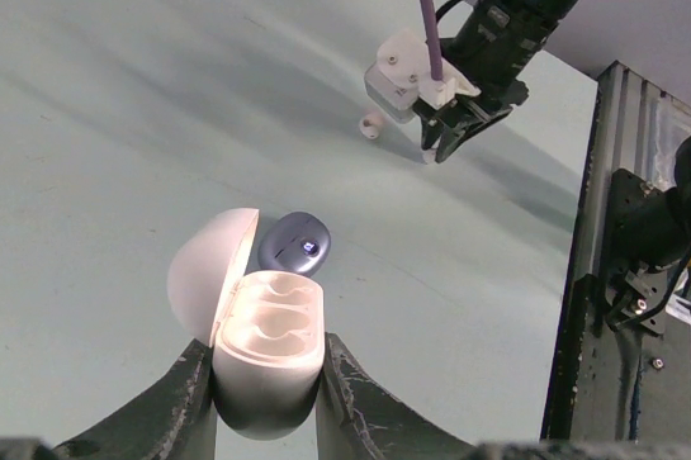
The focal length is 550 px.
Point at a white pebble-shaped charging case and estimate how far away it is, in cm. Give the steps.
Position in the image: (252, 314)
Edge pixels: (211, 220), (302, 421)
Size in the image = sqrt((302 - 211)^2 + (421 - 220)^2) = 221 px
Real size ≈ 5.1 cm
Depth = focal length * real size / size in the image = 550 * 5.1 / 221 = 12.7 cm
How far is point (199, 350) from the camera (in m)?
0.126
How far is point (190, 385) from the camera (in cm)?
10.3
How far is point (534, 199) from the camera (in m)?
0.557
